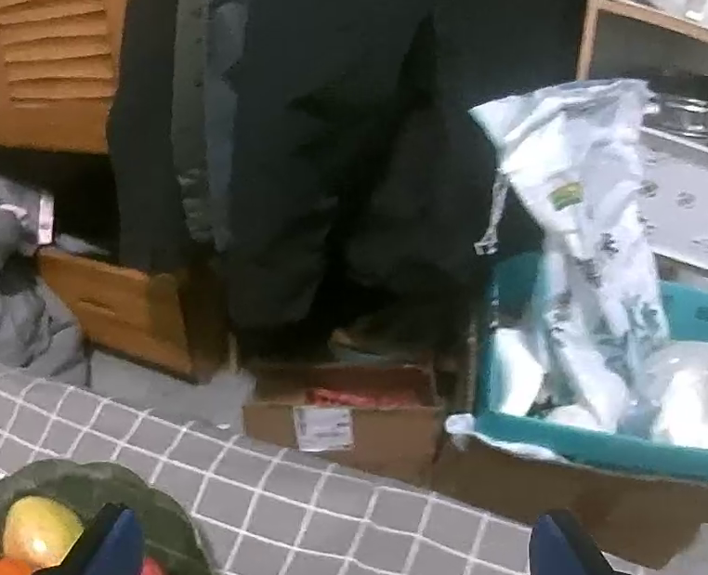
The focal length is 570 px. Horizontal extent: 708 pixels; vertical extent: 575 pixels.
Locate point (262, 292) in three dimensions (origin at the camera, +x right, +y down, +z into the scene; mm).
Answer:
(-98, 4, 613)

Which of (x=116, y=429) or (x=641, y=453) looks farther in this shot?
(x=641, y=453)

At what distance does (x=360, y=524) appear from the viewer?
0.365m

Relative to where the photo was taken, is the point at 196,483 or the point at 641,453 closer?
the point at 196,483

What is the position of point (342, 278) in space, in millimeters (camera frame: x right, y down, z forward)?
(-15, -12, 733)

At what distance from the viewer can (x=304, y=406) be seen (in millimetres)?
743

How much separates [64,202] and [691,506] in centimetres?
111.2

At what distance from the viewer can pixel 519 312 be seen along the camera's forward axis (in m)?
0.660

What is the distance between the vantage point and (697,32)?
0.567 m

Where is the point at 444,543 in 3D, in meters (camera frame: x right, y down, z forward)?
(0.062, 0.171, 0.355)

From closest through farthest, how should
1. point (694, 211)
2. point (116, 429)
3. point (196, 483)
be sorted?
point (196, 483), point (116, 429), point (694, 211)

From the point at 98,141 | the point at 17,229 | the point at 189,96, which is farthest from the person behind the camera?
the point at 17,229

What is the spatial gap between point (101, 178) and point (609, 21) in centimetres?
95.5

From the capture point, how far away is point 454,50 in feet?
1.706

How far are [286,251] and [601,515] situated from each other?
438 mm

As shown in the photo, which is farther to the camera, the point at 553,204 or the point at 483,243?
the point at 483,243

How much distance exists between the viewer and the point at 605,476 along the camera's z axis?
0.500 meters

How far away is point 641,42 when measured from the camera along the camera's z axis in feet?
2.729

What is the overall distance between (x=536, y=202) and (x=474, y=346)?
7.52 inches

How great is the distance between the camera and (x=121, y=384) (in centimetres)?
96.3

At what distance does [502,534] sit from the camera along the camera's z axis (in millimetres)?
360

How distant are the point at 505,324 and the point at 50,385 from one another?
490mm

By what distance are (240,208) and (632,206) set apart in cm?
42.8
